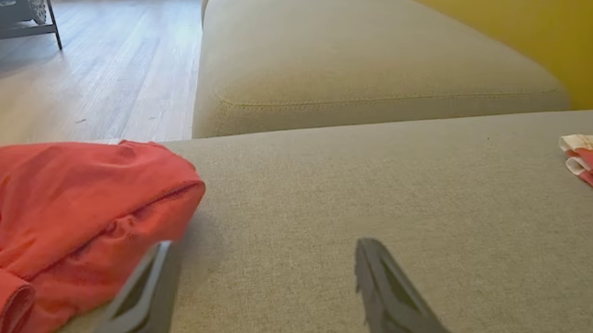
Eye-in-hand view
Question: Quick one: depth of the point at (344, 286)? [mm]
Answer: 245 mm

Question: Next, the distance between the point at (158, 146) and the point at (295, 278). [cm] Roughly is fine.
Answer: 12 cm

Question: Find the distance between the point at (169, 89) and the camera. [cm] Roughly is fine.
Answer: 168 cm

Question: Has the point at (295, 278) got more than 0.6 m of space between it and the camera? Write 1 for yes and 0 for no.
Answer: 0

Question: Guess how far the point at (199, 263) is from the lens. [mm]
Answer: 261 mm

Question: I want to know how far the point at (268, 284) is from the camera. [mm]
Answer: 246 mm

